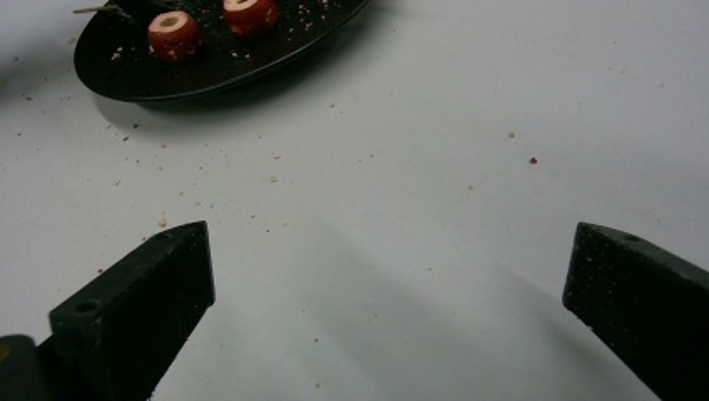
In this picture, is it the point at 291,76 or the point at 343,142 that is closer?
the point at 343,142

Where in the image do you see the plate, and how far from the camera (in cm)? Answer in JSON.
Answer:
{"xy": [209, 76], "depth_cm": 19.3}

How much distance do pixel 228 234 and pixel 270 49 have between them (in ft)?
0.364

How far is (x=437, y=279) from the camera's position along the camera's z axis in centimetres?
12.2

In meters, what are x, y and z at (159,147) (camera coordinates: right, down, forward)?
(-0.104, -0.029, 0.194)

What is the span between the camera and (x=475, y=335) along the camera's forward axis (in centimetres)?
11.0

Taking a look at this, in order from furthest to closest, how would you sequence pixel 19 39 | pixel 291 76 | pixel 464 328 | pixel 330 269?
1. pixel 19 39
2. pixel 291 76
3. pixel 330 269
4. pixel 464 328

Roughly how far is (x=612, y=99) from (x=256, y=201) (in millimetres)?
156

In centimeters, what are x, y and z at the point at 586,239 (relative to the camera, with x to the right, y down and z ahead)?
(5.2, 0.9, 8.0)

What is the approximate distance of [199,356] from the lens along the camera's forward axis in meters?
0.125

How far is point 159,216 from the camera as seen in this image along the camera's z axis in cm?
16.6

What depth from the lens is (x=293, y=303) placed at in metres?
0.128

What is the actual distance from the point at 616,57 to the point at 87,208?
26.0 centimetres

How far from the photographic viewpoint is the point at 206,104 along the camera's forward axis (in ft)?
0.680

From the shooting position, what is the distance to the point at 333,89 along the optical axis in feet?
0.624

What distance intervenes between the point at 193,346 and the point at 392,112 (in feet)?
0.418

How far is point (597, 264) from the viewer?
0.078m
